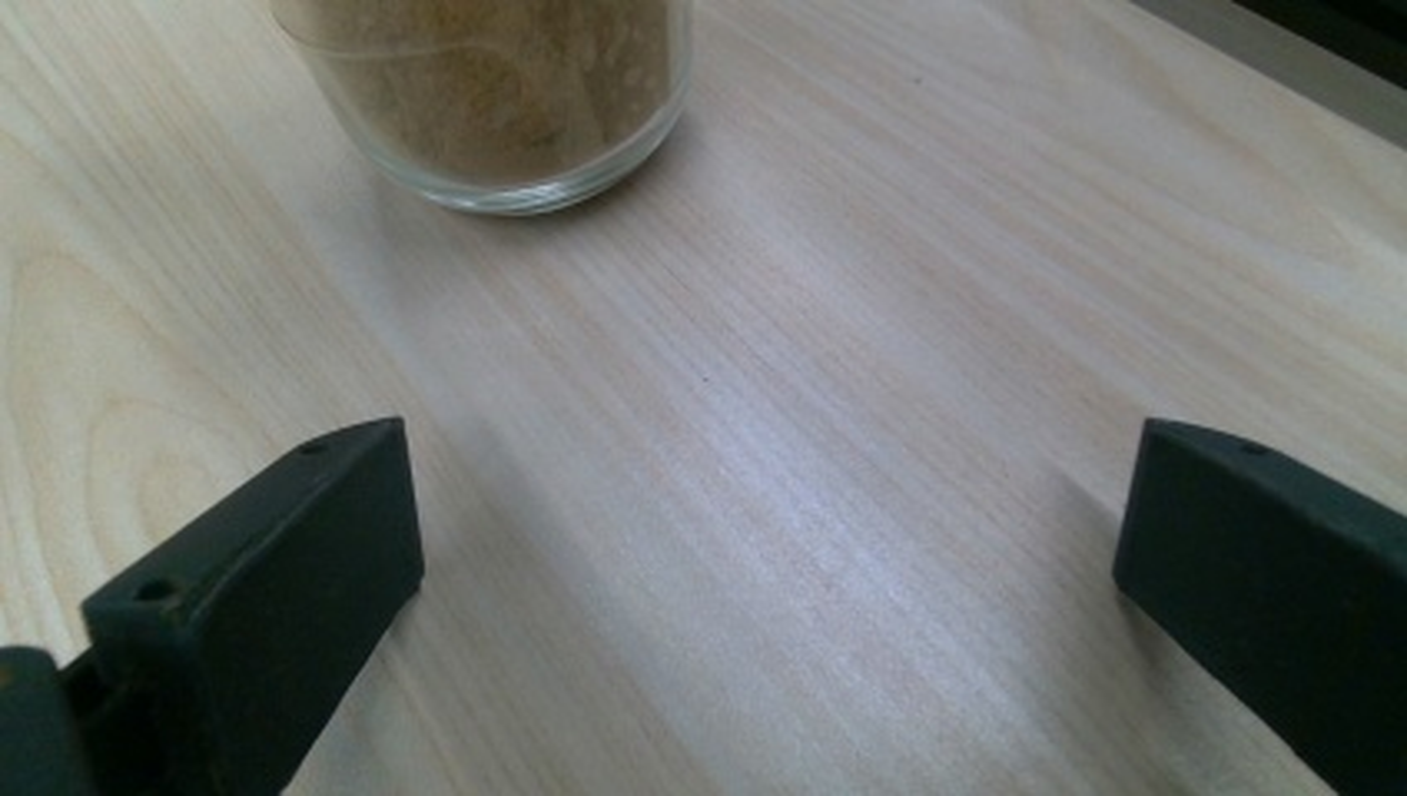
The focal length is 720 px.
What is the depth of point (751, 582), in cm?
13.2
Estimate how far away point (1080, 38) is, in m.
0.200
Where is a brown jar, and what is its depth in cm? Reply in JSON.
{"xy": [499, 101], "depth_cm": 14.5}
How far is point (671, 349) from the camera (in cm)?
15.6
